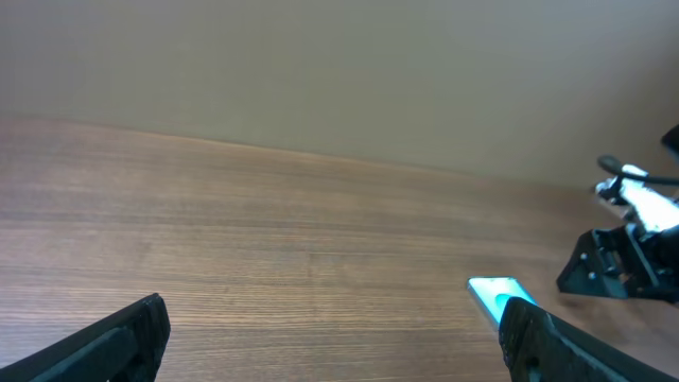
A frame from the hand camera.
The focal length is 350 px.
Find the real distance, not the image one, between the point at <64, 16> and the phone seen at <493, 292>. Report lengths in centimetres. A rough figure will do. 65
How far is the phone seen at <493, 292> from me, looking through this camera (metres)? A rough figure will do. 0.38
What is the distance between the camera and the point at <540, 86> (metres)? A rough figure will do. 0.64
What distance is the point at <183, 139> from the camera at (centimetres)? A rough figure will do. 56
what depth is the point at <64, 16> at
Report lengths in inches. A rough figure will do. 18
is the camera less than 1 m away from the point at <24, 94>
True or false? True.
